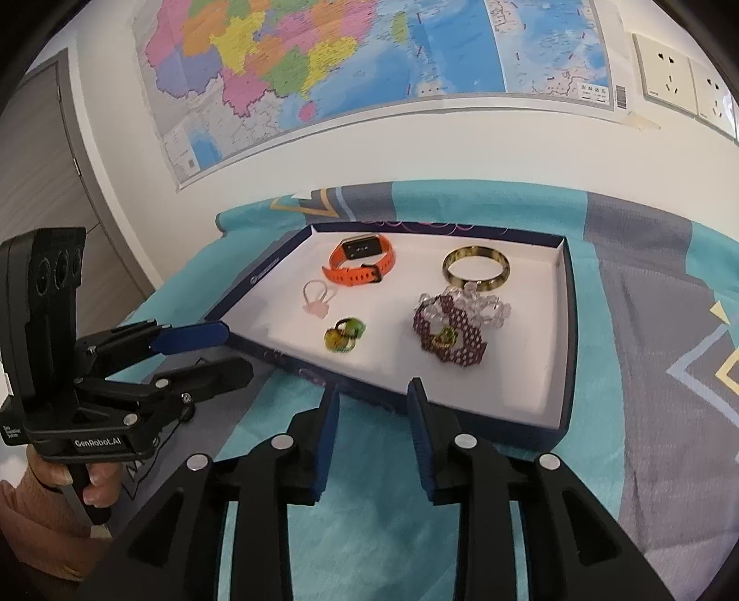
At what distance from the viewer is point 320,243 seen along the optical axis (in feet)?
1.133

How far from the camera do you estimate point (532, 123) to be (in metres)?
0.224

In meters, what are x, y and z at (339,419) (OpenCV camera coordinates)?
(-0.020, 0.063, 0.171)

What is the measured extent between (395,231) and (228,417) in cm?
24.0

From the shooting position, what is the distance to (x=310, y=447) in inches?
3.03

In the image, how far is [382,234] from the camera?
30.1 cm

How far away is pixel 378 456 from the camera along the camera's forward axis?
0.482ft

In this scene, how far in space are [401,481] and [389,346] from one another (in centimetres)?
9.8

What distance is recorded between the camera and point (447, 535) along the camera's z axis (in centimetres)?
10.5

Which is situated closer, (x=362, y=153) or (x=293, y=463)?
(x=293, y=463)

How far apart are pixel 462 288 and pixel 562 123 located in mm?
238

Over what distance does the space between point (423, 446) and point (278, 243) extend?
0.381m

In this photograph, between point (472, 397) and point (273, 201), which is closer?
point (472, 397)

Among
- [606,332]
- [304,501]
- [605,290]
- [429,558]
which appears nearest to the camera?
[304,501]

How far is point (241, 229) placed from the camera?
527 mm

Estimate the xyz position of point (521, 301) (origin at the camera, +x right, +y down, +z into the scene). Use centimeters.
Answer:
(11.8, -1.4, 20.2)

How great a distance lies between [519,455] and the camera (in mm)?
124
